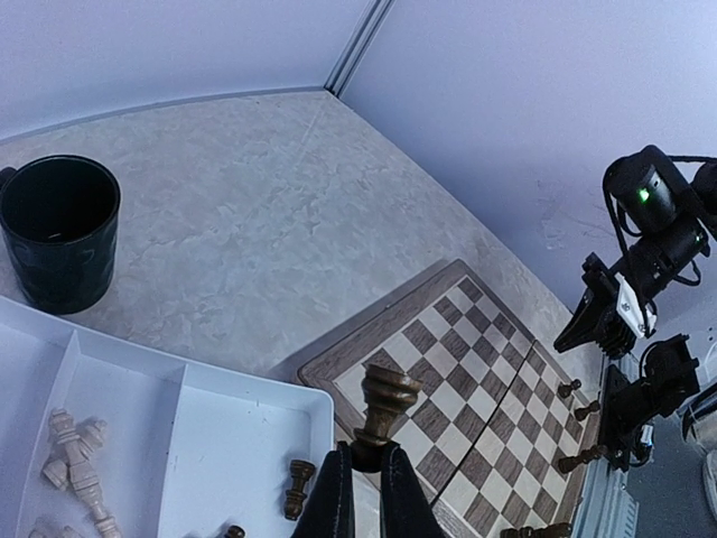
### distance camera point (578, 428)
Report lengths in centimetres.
Its depth is about 39.2 cm.

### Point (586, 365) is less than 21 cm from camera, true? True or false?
False.

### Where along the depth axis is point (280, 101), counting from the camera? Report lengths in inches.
It's 23.6 in away.

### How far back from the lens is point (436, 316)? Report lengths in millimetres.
Roughly 399 mm.

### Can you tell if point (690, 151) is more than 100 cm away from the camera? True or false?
False.

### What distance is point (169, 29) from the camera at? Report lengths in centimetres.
Somewhere near 39.4 cm.

